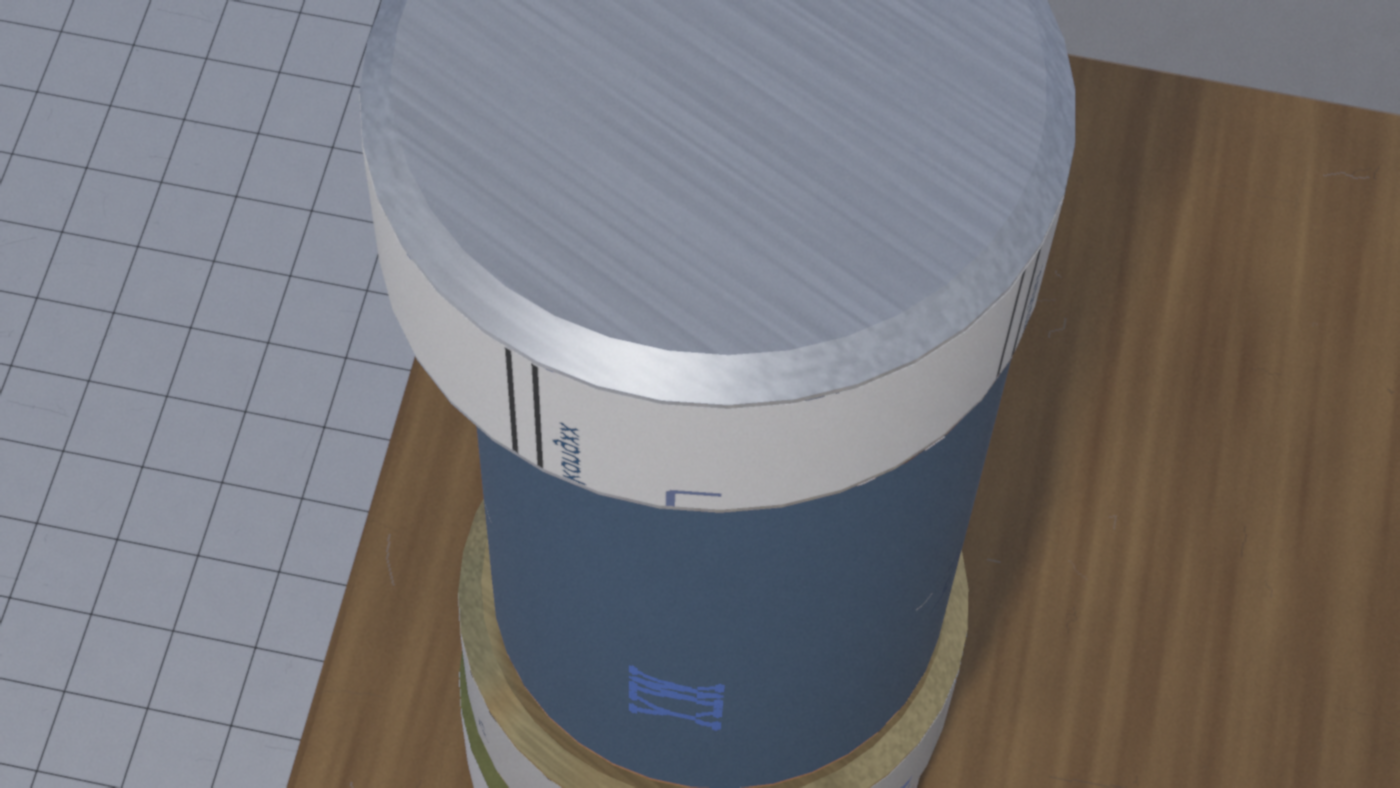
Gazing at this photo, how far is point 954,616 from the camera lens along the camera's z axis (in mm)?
442

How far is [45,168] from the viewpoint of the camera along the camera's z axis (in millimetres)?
1386

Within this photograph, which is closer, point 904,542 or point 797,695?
point 904,542

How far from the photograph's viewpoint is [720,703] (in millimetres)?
389

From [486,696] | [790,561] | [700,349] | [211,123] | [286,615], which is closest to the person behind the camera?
[700,349]

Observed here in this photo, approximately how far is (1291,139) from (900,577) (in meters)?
0.240

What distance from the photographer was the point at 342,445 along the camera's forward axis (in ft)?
4.306

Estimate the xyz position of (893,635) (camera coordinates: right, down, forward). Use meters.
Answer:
(0.028, 0.035, 0.389)

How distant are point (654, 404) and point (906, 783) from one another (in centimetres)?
16.8

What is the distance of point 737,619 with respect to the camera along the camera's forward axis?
0.362 metres

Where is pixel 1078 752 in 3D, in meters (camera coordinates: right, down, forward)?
(0.071, 0.068, 0.504)

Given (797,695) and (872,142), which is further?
(797,695)

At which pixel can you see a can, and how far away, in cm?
[715,227], 30.4 cm

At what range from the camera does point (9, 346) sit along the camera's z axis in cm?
133.4

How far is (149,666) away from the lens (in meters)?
1.253

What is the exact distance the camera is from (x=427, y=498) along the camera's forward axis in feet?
1.726

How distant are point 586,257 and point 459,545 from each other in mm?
227

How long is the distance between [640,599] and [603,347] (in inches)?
2.90
